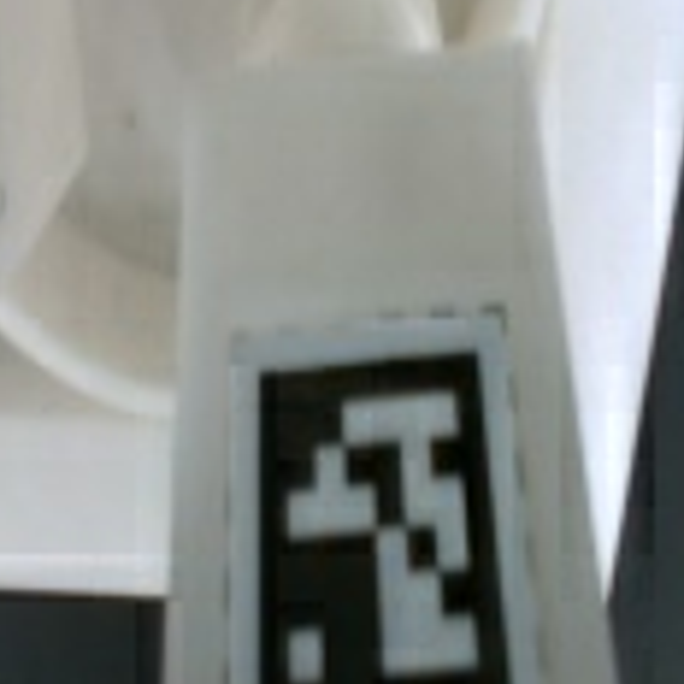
Q: So how far away from us is point (x=344, y=2) in this picture in meters?
A: Depth: 0.133 m.
Q: So how far away from us is point (x=268, y=574) in this picture in meters?
A: Depth: 0.076 m.
Q: So how far away from us is point (x=291, y=244) in this picture in meters?
A: Depth: 0.088 m.
Q: So how far away from us is point (x=227, y=285) in this picture in meters?
A: Depth: 0.087 m.
Q: So how far away from us is point (x=8, y=669) in this picture in meters?
A: Depth: 0.202 m.
